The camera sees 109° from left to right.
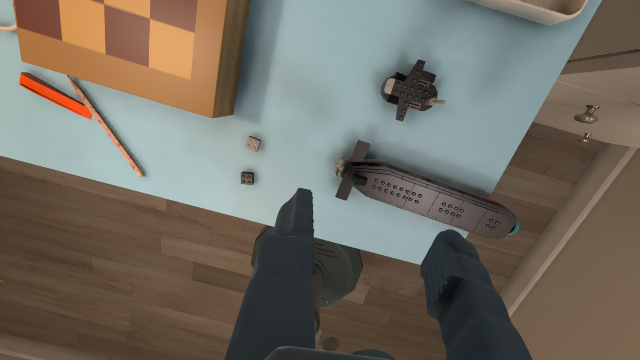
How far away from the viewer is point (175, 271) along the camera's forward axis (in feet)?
4.424

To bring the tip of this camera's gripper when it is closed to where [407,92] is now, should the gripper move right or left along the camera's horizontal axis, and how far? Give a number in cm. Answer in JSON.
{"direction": "right", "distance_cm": 10.4}

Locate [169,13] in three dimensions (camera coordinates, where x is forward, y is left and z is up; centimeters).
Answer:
(21.5, 14.1, 15.5)

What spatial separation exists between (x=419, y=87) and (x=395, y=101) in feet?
0.093

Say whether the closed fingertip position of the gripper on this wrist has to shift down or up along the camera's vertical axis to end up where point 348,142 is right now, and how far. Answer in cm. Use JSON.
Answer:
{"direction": "up", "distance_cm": 7.0}

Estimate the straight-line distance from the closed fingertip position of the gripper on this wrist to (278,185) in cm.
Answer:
18.7

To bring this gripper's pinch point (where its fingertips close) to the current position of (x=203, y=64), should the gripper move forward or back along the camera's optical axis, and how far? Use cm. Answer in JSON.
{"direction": "forward", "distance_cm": 7.9}

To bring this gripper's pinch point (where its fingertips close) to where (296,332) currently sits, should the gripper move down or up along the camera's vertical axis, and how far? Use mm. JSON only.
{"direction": "down", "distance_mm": 17}

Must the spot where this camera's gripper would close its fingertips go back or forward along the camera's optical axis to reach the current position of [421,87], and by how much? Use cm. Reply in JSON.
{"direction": "forward", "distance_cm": 10.0}

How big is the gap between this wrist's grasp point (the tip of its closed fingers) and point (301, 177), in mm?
176

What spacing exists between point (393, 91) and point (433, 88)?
50 millimetres

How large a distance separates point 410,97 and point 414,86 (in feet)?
0.038

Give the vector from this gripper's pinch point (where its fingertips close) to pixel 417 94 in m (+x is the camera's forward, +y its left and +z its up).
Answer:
(0.103, -0.115, 0.114)

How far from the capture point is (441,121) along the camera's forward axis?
0.942 feet

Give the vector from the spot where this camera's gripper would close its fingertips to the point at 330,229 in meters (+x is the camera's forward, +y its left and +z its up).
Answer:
(0.198, -0.024, -0.054)

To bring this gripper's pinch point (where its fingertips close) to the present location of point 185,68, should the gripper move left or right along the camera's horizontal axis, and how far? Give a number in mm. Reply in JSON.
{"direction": "left", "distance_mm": 127}

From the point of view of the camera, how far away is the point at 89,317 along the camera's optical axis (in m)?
1.520

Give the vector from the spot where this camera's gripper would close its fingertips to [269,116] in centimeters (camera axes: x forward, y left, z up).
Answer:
(14.8, 5.7, 10.3)

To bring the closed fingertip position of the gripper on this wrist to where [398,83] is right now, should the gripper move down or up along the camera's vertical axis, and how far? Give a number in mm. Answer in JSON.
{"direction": "up", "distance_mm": 125}

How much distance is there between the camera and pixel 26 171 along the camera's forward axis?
3.874ft
